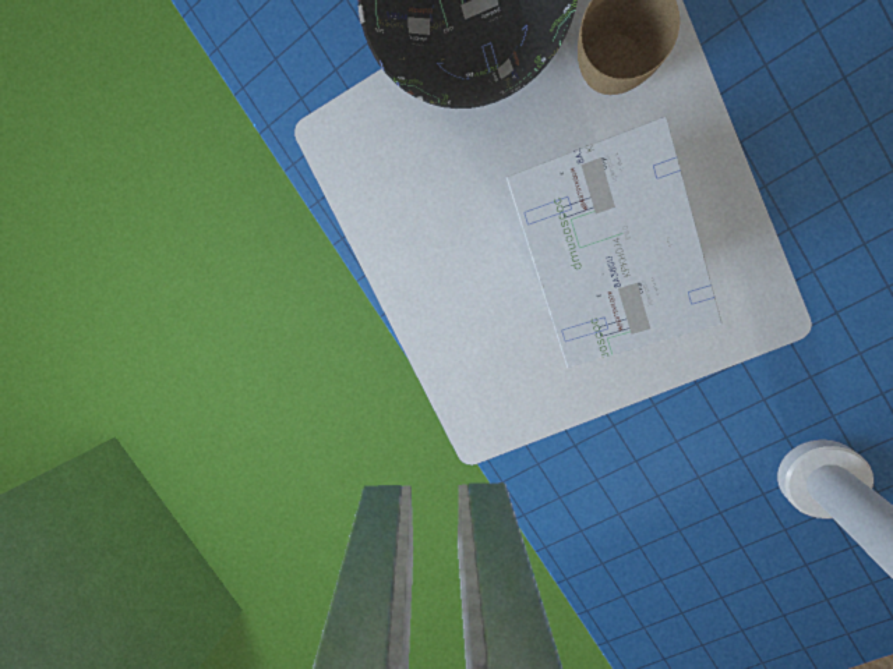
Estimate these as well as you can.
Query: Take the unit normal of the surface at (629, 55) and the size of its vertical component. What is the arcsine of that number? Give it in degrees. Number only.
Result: 90
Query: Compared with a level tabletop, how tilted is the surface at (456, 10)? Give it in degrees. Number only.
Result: 0
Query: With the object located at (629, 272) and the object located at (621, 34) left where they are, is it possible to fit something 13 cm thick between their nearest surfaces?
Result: No
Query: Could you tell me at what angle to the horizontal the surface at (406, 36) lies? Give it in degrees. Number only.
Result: 57
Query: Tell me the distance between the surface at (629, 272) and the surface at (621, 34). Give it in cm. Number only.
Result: 34
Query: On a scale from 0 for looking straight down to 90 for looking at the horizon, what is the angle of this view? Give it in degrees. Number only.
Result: 16
